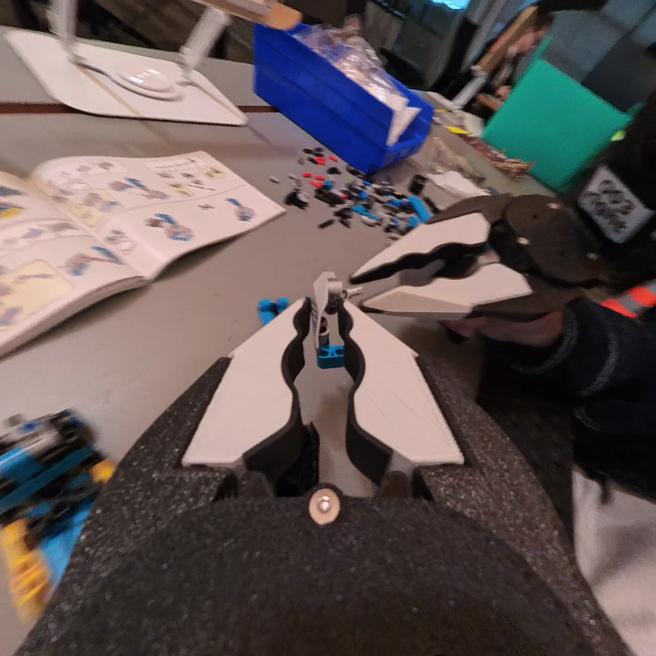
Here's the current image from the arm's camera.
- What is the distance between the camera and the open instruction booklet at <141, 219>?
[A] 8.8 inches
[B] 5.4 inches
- A
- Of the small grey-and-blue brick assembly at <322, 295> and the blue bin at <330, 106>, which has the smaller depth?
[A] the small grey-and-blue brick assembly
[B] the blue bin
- A
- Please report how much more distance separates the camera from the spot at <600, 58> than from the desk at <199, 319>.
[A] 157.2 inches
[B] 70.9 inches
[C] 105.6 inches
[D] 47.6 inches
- A
